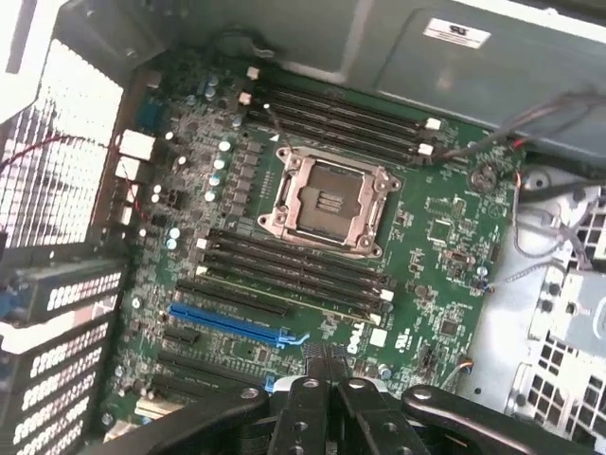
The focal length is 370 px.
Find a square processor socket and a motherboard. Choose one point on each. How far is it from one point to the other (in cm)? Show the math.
Square processor socket: at (331, 196), depth ≈ 29.9 cm
Motherboard: at (306, 220), depth ≈ 29.9 cm
Gap in the image plane ≈ 2.8 cm
Depth gap = 29.9 - 29.9 = 0.0 cm
Straight-line distance = √(gap in the image plane² + depth gap²) = √(2.8² + 0.0²) = 2.8 cm
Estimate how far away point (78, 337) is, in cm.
25.1
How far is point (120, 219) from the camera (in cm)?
28.6
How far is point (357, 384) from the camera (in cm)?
10.7
